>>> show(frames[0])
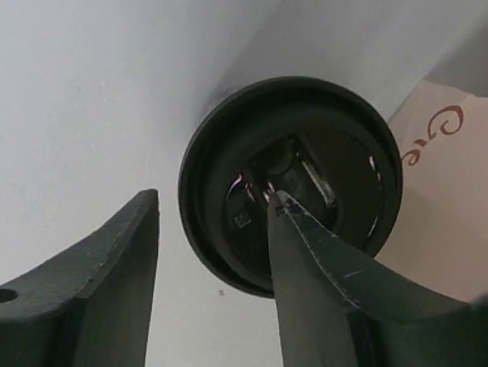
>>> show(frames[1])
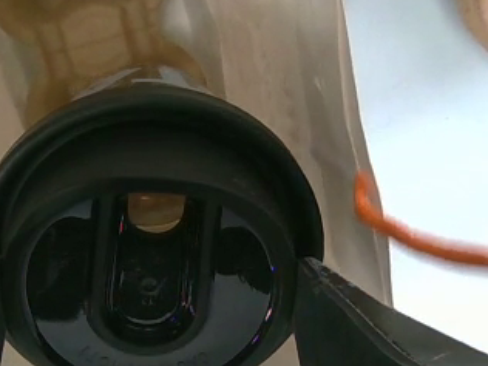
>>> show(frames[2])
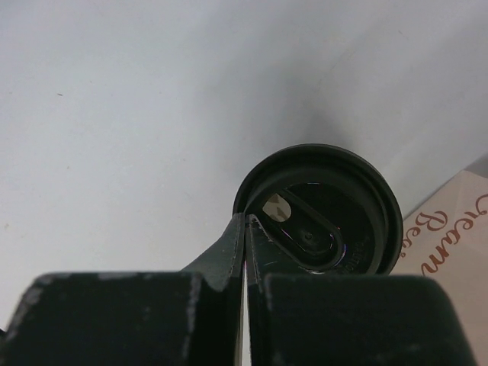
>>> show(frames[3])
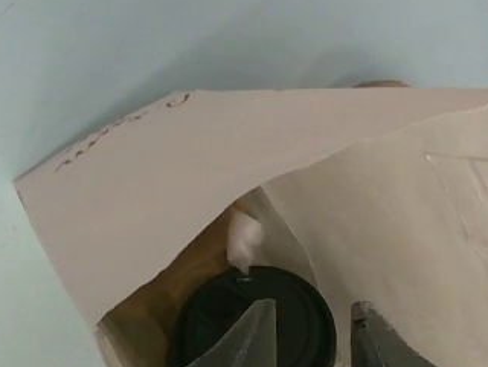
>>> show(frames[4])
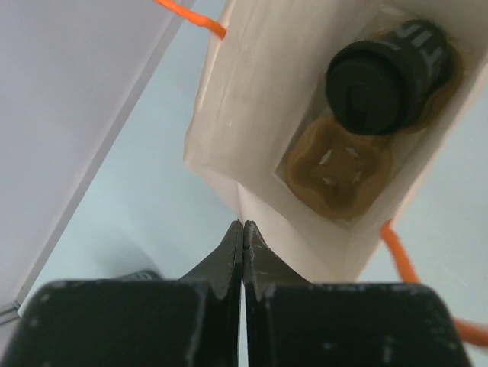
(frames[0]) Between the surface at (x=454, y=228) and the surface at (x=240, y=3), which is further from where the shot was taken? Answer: the surface at (x=240, y=3)
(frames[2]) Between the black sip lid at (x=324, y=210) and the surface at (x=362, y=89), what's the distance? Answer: 4.8 inches
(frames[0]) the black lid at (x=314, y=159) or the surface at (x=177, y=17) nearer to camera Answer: the black lid at (x=314, y=159)
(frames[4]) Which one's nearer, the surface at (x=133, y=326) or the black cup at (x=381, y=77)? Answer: the surface at (x=133, y=326)
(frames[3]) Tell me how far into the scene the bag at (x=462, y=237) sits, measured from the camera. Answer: 8.9 inches
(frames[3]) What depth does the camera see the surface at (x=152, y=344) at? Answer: 13.1 inches
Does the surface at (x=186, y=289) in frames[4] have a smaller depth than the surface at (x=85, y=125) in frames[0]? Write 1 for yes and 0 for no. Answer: 1
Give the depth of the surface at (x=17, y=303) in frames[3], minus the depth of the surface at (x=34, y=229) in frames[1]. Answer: 9.1 inches
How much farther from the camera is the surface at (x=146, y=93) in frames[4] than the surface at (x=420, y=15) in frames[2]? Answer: 10.3 inches
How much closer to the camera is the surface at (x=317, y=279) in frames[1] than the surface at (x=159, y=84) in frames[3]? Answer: 9.9 inches
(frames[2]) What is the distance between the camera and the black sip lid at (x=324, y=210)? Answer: 6.0 inches
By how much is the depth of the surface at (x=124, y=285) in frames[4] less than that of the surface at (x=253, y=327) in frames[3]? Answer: 3.2 inches
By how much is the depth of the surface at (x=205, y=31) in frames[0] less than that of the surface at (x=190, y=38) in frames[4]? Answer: 7.0 inches
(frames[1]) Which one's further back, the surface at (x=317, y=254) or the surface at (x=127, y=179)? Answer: the surface at (x=317, y=254)
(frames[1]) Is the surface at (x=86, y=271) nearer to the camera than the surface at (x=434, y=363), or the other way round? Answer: the surface at (x=434, y=363)
